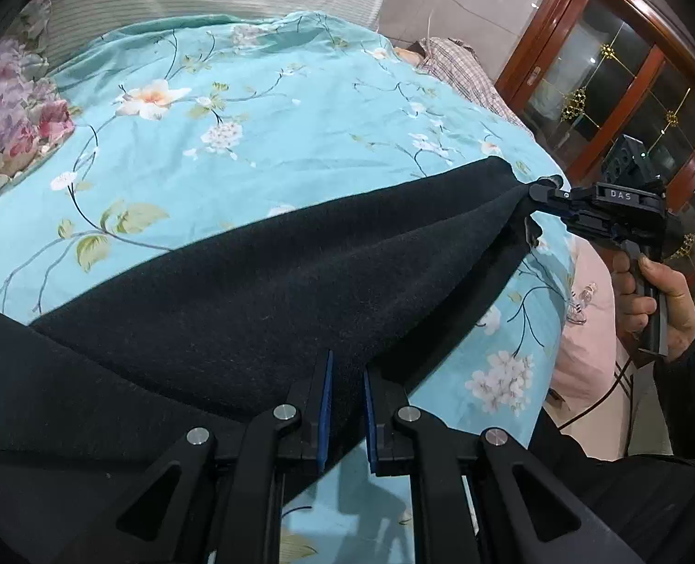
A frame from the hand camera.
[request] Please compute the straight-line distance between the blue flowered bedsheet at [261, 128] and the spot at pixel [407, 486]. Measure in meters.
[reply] 0.350 meters.
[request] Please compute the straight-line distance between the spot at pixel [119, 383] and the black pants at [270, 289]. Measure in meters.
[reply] 0.105 meters.
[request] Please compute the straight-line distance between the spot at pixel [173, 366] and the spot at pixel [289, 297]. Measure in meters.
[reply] 0.075 meters.
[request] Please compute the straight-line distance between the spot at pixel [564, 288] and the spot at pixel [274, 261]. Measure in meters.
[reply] 0.319 meters.
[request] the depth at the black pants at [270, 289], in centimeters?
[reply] 15.7 centimeters.
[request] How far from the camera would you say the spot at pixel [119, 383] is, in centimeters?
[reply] 11.0 centimeters.
